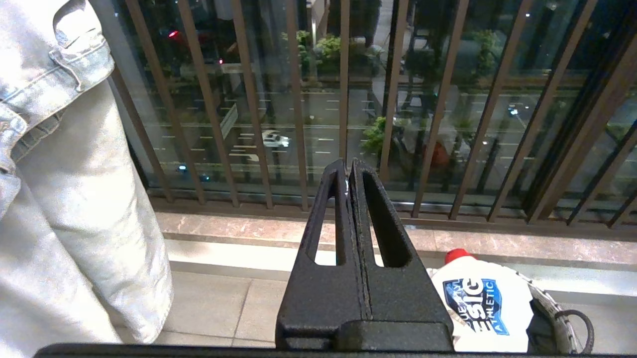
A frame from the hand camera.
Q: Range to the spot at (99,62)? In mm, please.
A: 414 millimetres
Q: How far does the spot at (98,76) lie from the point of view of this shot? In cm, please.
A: 41.5 centimetres
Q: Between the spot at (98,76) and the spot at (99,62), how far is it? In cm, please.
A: 1.9 centimetres
